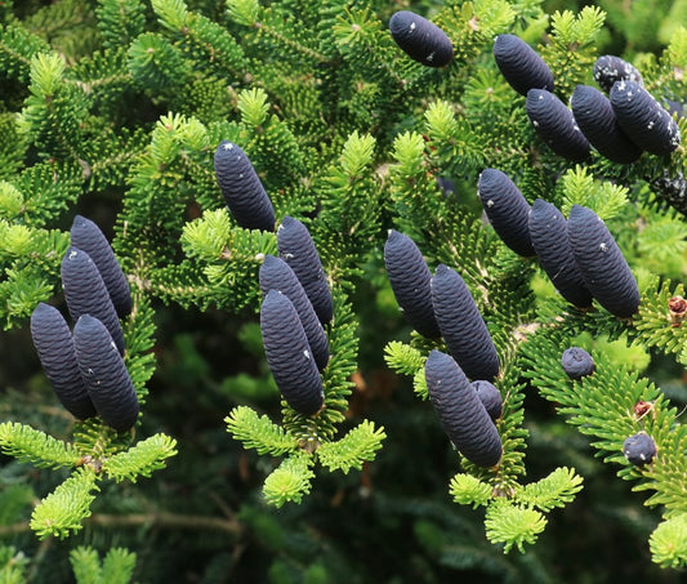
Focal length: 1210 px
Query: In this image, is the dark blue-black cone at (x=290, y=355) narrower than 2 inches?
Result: Yes
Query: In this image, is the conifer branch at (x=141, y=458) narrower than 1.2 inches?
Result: Yes
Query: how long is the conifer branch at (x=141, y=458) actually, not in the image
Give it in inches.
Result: ~1.5 inches
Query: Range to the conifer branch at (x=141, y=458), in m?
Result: ~0.601 metres
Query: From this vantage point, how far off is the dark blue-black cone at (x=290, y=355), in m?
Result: ~0.589 metres
